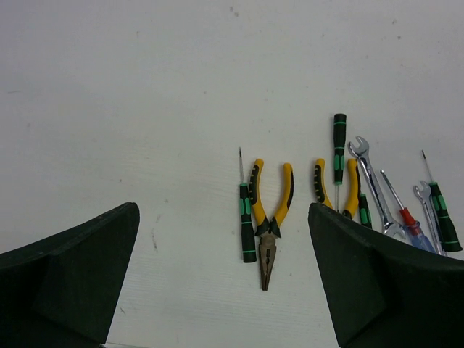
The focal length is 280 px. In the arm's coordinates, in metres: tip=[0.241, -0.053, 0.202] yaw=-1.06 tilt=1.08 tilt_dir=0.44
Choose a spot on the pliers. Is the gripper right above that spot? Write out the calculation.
Pliers: pixel (267, 242)
Spot straight below the gripper: (206, 222)
Offset right in the picture ≈ 0.075 m
Offset up in the picture ≈ -0.025 m
Picture right, in the arm's axes = (cos(yaw), sin(yaw)) = (cos(-1.06), sin(-1.06)) = (0.489, -0.872)
Picture up, in the arm's axes = (-sin(yaw), cos(yaw)) = (0.872, 0.489)
Move = offset right × picture right + offset up × picture up = 0.075 × (0.489, -0.872) + (-0.025) × (0.872, 0.489) = (0.015, -0.078) m
New position = tip + move = (0.241, -0.053) + (0.015, -0.078) = (0.256, -0.131) m
Length of the move = √(0.015² + (-0.078)²) = 0.079 m
Lined up (within 0.02 m)? 0.079 ≥ 0.02, so no
